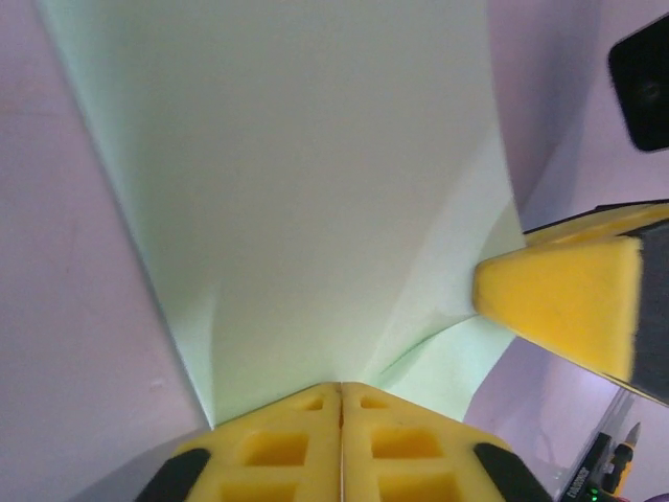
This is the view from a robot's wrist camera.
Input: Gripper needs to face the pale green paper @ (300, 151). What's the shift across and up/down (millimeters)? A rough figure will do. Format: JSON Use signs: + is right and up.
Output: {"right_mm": -8, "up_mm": 55}
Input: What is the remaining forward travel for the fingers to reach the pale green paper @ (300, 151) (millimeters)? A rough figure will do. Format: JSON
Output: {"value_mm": 9}
